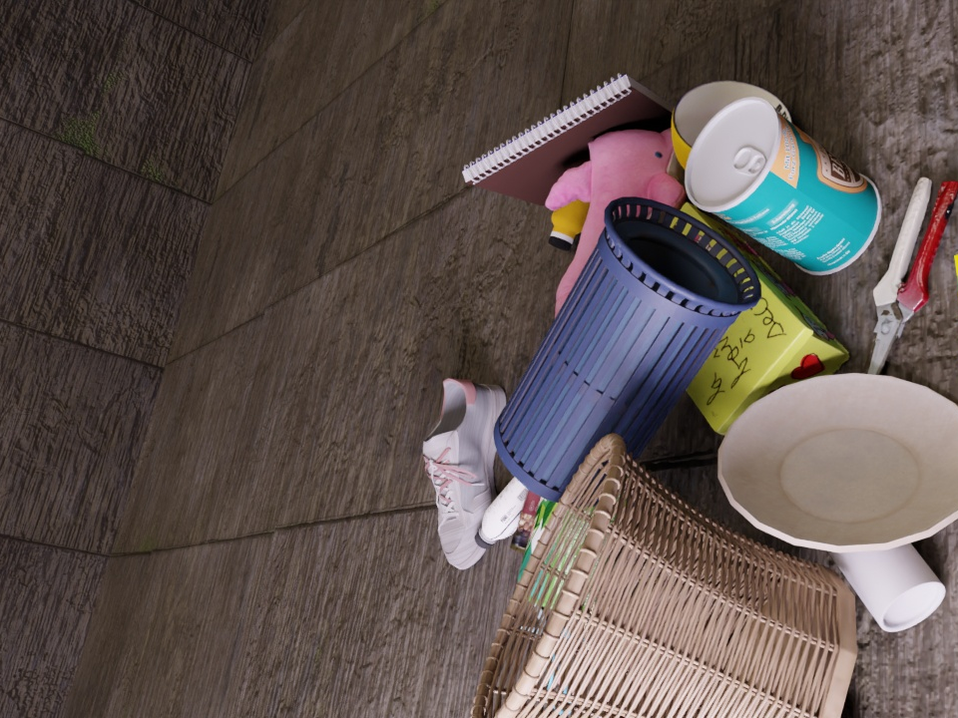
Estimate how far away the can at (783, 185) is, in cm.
78.6
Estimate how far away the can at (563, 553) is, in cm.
90.1
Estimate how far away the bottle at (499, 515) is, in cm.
103.2
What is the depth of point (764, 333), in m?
0.799
